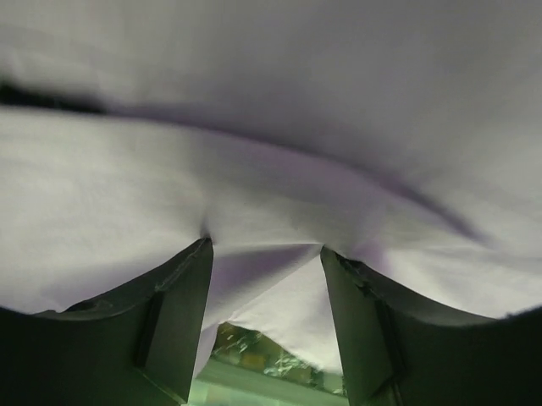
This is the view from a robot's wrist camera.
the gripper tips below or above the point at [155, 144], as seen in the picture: below
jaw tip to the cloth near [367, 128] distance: 2.9 in
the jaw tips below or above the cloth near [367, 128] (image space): below
